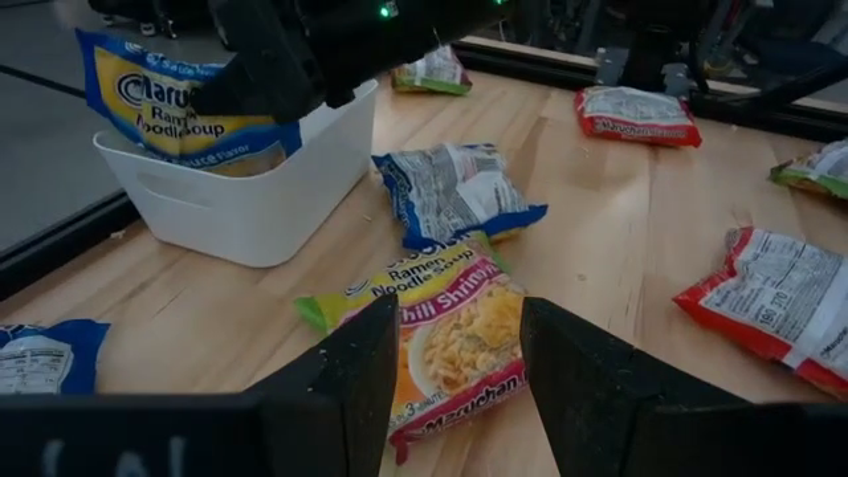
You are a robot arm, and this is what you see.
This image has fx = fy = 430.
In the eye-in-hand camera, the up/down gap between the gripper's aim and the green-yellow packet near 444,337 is 2.7 inches down.
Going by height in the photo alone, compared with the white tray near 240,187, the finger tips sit lower.
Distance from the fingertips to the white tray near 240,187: 8.1 inches.
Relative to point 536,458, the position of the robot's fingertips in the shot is higher.
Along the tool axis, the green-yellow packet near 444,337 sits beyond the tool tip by 4.0 inches.
